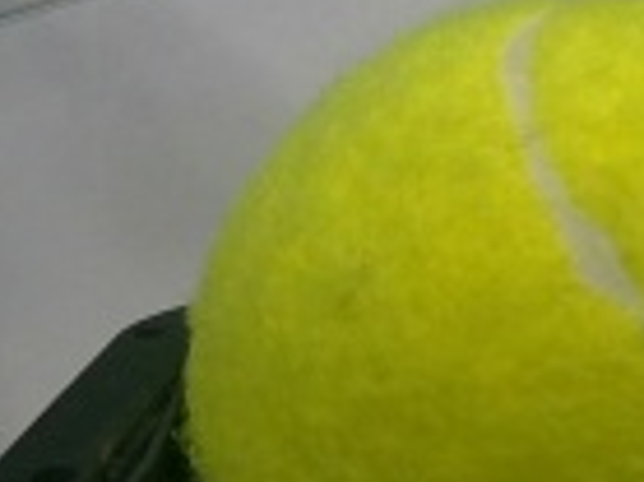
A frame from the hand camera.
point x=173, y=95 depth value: 276 mm
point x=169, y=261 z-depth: 224 mm
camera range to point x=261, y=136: 260 mm
